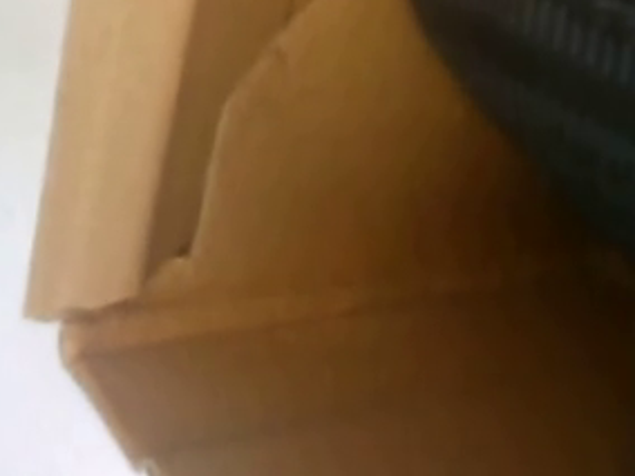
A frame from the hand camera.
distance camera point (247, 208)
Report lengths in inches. 8.3
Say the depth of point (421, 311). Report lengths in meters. 0.243
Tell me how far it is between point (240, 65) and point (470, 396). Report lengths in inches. 2.7
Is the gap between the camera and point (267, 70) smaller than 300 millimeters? Yes.
